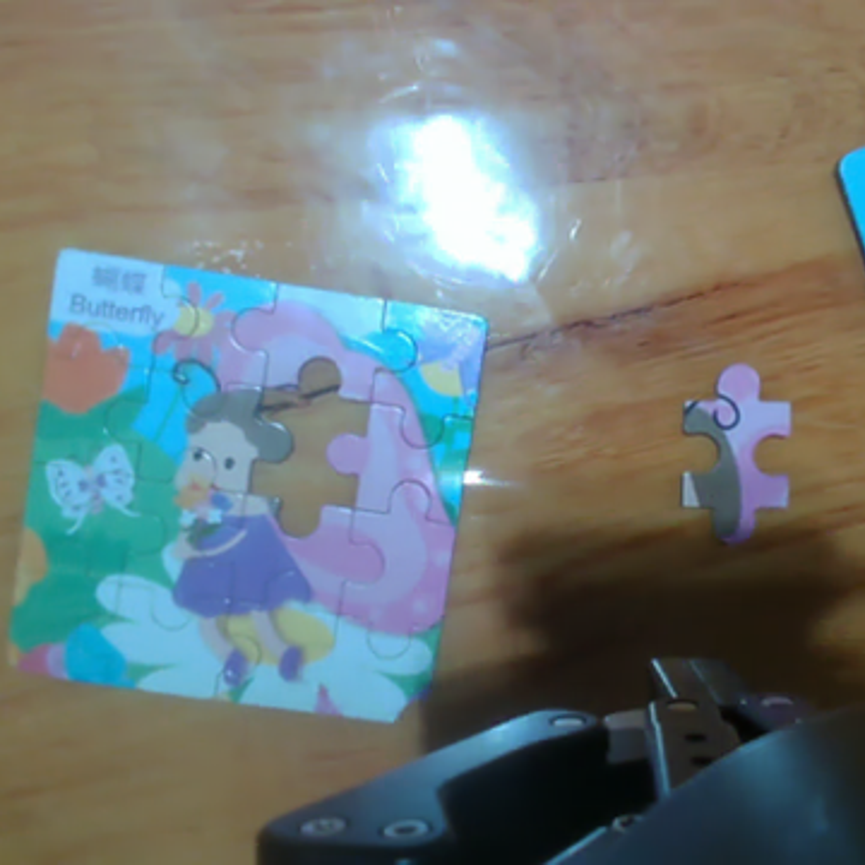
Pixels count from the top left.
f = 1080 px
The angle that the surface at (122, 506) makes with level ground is 1 degree.
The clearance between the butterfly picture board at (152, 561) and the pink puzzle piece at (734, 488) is 59 mm.
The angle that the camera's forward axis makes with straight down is 4 degrees.
